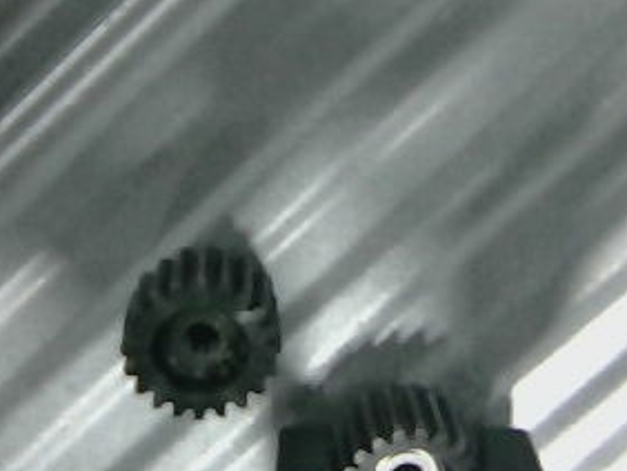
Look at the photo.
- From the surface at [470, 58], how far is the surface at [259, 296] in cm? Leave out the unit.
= 4.4
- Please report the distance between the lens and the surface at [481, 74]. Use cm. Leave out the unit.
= 14.1
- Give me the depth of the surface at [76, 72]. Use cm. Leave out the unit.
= 13.9
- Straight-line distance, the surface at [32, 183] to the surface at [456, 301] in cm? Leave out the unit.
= 6.3
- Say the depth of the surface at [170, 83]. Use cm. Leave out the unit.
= 14.0
